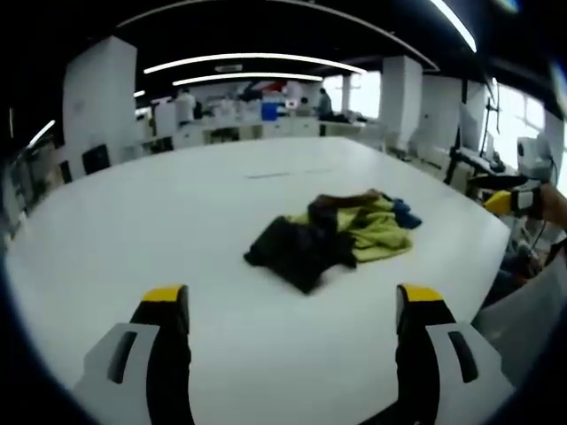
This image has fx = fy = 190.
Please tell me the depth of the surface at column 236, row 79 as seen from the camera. The depth is 5.02 metres.
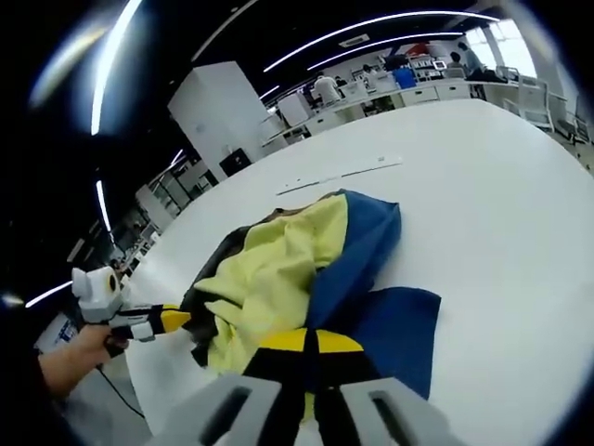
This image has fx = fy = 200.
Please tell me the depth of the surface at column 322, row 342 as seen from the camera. The depth is 0.09 metres.
